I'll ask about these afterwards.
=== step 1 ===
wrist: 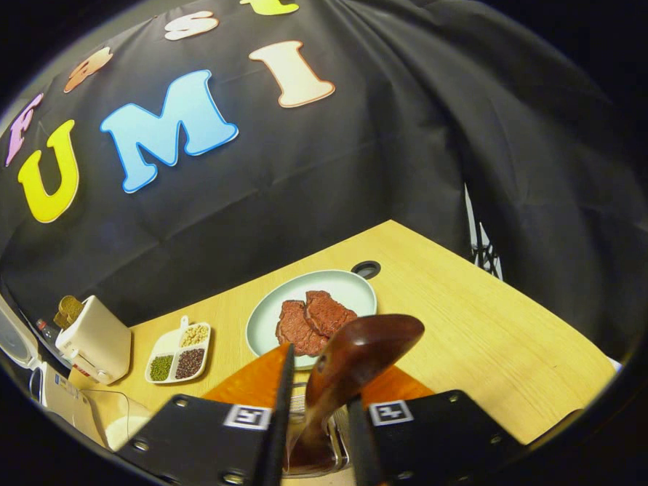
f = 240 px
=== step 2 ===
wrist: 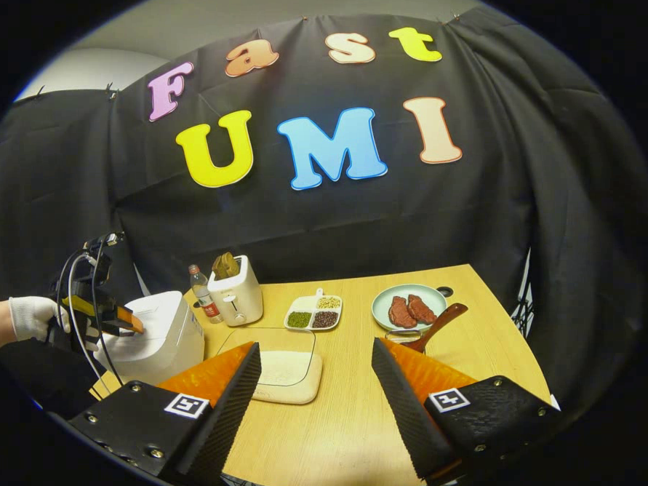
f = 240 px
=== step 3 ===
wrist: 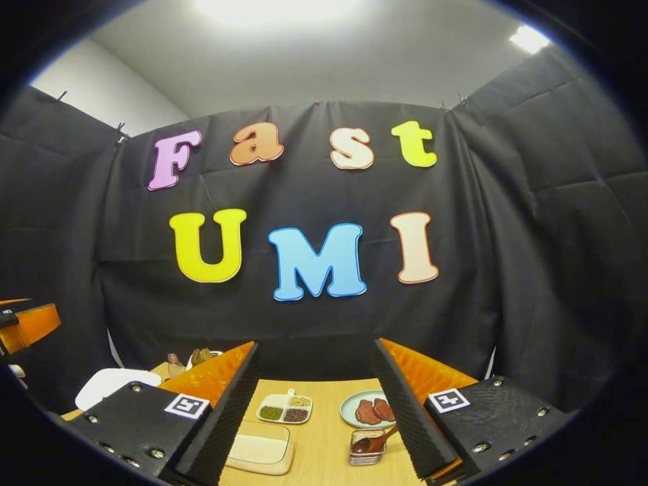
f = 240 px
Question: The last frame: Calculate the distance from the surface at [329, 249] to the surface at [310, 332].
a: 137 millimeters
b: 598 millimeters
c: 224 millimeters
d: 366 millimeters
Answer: d: 366 millimeters

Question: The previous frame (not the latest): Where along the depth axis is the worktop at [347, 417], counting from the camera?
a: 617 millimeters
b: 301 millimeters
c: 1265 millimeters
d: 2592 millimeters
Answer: b: 301 millimeters

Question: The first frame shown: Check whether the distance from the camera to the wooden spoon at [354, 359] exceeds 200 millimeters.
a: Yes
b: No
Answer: b: No

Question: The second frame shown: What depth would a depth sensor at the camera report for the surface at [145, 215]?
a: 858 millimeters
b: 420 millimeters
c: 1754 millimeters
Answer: a: 858 millimeters

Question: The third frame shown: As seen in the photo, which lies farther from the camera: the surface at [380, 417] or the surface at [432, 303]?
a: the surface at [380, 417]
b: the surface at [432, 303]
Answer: b: the surface at [432, 303]

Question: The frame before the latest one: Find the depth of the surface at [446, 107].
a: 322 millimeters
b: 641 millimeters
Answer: b: 641 millimeters

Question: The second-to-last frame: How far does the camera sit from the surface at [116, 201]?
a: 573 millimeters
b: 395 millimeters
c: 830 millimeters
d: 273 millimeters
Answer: c: 830 millimeters

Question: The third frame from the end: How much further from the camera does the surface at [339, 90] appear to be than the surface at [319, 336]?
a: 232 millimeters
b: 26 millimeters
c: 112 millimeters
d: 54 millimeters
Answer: a: 232 millimeters

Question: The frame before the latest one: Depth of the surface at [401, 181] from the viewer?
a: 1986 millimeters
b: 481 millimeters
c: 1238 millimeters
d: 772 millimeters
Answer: d: 772 millimeters

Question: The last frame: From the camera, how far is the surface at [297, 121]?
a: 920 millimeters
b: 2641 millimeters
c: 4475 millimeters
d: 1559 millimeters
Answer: a: 920 millimeters

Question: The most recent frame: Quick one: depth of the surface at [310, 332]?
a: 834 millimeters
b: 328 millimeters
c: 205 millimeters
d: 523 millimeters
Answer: a: 834 millimeters

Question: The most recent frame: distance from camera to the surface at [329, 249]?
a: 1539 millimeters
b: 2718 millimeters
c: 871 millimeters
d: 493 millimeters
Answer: c: 871 millimeters

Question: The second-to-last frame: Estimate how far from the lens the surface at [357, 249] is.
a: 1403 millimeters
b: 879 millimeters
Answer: b: 879 millimeters

